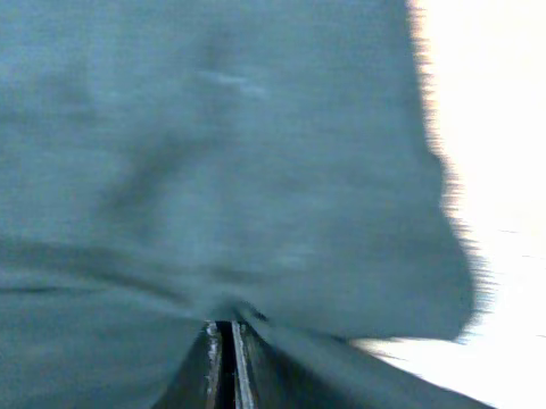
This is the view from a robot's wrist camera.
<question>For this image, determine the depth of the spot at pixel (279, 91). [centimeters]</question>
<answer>11.5 centimeters</answer>
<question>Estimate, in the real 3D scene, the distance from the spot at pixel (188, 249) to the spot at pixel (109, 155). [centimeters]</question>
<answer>3.9 centimeters</answer>
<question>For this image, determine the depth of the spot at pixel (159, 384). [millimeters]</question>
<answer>96 millimeters</answer>
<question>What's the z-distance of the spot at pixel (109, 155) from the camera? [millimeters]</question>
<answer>109 millimeters</answer>
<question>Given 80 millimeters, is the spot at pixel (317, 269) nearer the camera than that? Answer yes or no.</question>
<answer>No</answer>
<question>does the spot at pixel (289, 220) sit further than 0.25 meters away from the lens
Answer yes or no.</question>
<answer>No</answer>
